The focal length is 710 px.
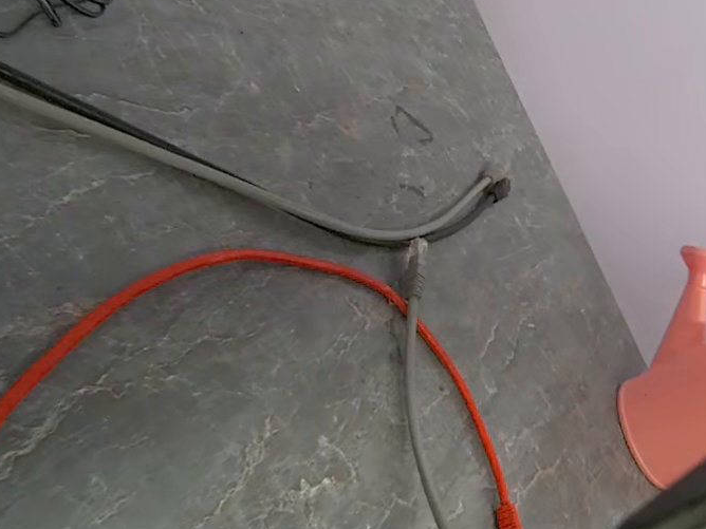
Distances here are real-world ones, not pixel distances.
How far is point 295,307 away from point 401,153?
0.608 feet

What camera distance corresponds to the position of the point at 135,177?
1.231 feet

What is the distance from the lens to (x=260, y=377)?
1.216 ft

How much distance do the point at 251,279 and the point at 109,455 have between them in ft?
0.378

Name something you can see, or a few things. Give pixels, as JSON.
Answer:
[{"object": "red cable", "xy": [239, 262]}]

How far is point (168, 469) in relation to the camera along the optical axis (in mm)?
320

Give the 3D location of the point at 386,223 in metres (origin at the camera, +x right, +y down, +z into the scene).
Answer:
(0.027, -0.027, 0.495)

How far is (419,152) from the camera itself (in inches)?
22.27

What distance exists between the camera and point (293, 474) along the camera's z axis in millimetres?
357

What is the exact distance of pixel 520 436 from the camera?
0.488 metres

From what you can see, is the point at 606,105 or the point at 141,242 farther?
the point at 606,105

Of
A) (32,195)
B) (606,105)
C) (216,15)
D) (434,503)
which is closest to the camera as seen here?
(32,195)

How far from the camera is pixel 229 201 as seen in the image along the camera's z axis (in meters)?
0.411

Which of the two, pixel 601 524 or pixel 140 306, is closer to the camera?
pixel 140 306

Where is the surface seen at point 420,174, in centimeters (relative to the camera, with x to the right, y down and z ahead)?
(5.5, -6.6, 55.1)

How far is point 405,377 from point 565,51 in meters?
0.506

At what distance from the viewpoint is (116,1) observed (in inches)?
16.54

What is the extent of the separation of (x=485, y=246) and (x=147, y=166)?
0.283 metres
